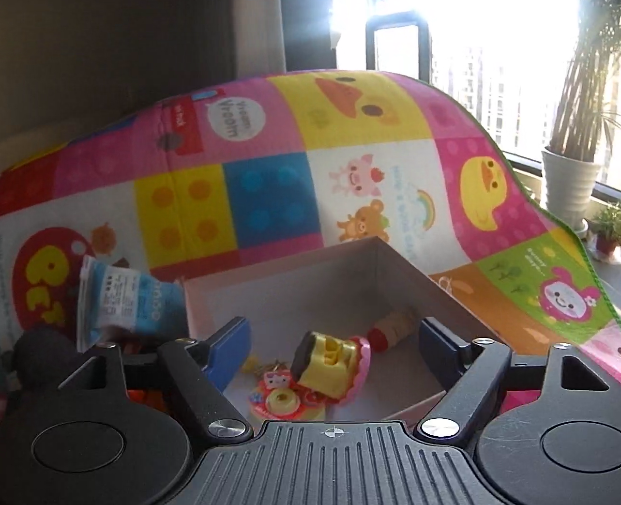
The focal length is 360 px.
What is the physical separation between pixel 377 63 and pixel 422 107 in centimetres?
272.6

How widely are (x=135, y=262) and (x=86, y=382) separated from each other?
0.964 feet

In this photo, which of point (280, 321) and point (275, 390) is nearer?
point (275, 390)

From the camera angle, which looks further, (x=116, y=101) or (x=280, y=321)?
(x=116, y=101)

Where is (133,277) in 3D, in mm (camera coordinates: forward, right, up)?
(309, -165, -25)

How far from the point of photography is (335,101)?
0.46 meters

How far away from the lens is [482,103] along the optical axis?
2036 millimetres

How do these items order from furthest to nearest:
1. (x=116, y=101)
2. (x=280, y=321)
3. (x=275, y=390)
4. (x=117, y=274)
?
(x=116, y=101)
(x=280, y=321)
(x=117, y=274)
(x=275, y=390)

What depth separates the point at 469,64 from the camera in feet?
6.54

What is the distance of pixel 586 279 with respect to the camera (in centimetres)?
44.6

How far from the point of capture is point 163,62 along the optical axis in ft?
3.20

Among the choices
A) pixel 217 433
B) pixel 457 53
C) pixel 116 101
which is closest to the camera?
pixel 217 433

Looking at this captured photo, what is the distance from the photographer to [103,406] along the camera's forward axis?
0.06 meters

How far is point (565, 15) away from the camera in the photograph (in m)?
1.23

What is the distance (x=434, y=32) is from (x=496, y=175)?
7.200ft

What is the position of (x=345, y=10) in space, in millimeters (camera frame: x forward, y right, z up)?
(2753, 292, 2196)

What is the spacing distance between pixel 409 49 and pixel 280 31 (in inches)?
89.83

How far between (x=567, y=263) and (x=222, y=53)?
0.70 meters

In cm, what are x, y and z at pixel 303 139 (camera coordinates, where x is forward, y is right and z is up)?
(42.0, -0.9, 13.5)

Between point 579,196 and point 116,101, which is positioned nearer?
point 116,101

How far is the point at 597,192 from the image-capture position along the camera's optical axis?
1444 mm

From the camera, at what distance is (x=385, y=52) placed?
8.706 ft

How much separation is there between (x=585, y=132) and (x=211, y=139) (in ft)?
5.36
